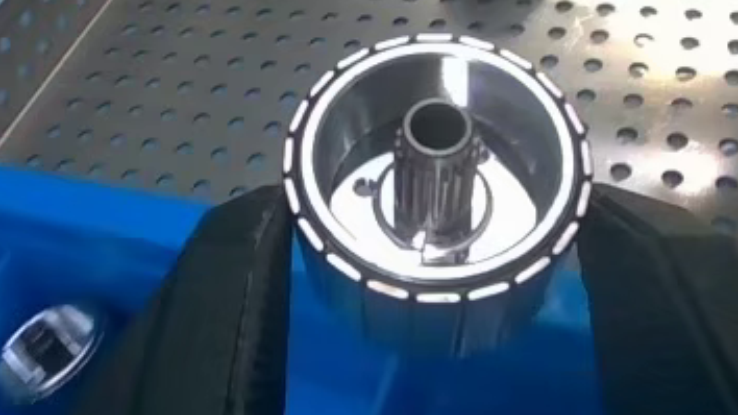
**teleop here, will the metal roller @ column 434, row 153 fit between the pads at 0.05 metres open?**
Yes

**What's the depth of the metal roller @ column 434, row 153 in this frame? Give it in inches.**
3.7 inches

